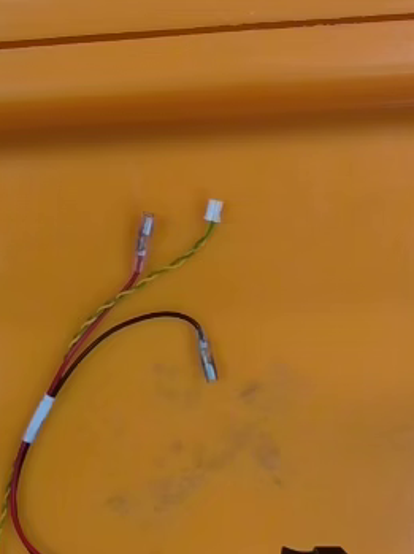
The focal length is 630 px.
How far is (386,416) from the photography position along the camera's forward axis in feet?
0.873

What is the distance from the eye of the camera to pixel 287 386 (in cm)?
26.0

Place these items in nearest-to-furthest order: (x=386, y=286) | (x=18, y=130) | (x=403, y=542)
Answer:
(x=18, y=130), (x=386, y=286), (x=403, y=542)

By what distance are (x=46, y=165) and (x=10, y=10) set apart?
3.02 inches

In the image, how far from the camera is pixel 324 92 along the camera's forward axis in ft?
0.624

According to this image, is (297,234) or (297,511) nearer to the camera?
(297,234)

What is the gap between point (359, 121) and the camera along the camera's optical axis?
0.242m

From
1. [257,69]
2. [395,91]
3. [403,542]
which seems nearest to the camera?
[257,69]

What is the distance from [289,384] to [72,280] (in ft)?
0.320

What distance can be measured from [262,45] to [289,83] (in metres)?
0.013

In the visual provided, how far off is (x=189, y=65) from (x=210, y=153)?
2.71 inches

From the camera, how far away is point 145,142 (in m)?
0.237

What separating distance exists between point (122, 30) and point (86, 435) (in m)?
0.163

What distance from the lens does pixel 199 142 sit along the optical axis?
0.238 meters

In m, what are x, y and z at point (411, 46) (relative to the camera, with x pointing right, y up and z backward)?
(0.056, 0.063, -0.175)

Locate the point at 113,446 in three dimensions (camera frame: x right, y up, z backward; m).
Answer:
(-0.039, -0.071, -0.260)

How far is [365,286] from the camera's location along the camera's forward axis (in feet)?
0.835

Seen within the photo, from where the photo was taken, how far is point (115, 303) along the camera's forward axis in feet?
0.812

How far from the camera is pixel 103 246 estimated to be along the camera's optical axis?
0.798 ft

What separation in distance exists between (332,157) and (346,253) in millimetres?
37

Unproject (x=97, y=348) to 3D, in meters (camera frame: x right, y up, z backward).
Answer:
(-0.044, -0.029, -0.251)

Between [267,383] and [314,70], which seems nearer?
[314,70]

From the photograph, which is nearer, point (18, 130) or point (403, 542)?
point (18, 130)
